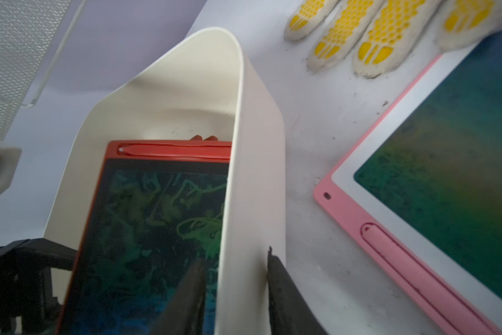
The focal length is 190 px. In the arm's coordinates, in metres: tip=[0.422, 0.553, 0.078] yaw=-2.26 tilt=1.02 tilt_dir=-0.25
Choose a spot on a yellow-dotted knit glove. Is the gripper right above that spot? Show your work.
Yellow-dotted knit glove: at (380, 21)
Spot straight below the gripper: (279, 264)
Error right in the image ≈ 0.094 m
Error up in the image ≈ 0.139 m
Image right, in the arm's axes = (cos(yaw), sin(yaw)) = (cos(-2.26), sin(-2.26)) = (-0.636, -0.772)
Image up, in the arm's axes = (-sin(yaw), cos(yaw)) = (0.772, -0.636)
Move = error right × image right + error up × image up = 0.094 × (-0.636, -0.772) + 0.139 × (0.772, -0.636) = (0.048, -0.161) m
New position = tip + move = (0.422, 0.553) + (0.048, -0.161) = (0.470, 0.392) m
Length of the move = √(0.048² + (-0.161)²) = 0.168 m
Lined up (within 0.02 m)? 0.168 ≥ 0.02, so no
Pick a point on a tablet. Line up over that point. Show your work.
Tablet: at (418, 192)
Spot straight below the gripper: (279, 264)
Error right in the image ≈ 0.084 m
Error up in the image ≈ 0.034 m
Image right, in the arm's axes = (cos(yaw), sin(yaw)) = (cos(-2.26), sin(-2.26)) = (-0.636, -0.772)
Image up, in the arm's axes = (-sin(yaw), cos(yaw)) = (0.772, -0.636)
Move = error right × image right + error up × image up = 0.084 × (-0.636, -0.772) + 0.034 × (0.772, -0.636) = (-0.027, -0.086) m
New position = tip + move = (0.422, 0.553) + (-0.027, -0.086) = (0.395, 0.467) m
Length of the move = √((-0.027)² + (-0.086)²) = 0.090 m
Lined up to begin with (within 0.02 m)? 0.090 ≥ 0.02, so no
